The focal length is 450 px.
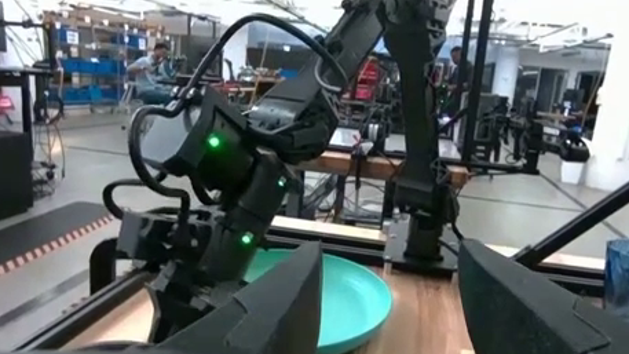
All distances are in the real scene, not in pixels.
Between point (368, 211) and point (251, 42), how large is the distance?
385.0 cm

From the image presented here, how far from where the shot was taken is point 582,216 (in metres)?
0.63

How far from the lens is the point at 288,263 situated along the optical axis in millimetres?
92

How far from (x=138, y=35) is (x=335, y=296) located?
239.86 inches

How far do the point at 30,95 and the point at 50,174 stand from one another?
67.9cm

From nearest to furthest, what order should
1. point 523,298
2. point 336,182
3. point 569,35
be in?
1. point 523,298
2. point 336,182
3. point 569,35

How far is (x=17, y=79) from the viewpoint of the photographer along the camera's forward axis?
3879 millimetres

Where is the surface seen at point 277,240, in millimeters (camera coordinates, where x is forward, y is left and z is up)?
(757, 61, -107)

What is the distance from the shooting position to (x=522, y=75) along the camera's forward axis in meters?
5.03

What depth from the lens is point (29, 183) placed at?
11.314ft

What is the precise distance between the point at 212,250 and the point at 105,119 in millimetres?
6490

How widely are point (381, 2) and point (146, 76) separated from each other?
5.85 metres

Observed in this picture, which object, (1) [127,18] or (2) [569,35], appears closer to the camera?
(2) [569,35]

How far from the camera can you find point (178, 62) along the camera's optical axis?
19.086ft

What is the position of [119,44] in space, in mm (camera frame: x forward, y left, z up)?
(5900, 2458, 1672)

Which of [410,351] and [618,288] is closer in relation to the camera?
[410,351]

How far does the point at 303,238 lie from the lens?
796mm

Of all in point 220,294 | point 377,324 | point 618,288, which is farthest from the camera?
point 618,288

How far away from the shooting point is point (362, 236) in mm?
811

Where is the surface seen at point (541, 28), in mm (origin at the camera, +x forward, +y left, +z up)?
(4798, -2550, 1671)

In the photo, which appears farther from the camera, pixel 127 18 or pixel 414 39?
pixel 127 18

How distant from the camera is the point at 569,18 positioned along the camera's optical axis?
4.66 meters

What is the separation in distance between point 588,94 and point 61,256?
5245 mm
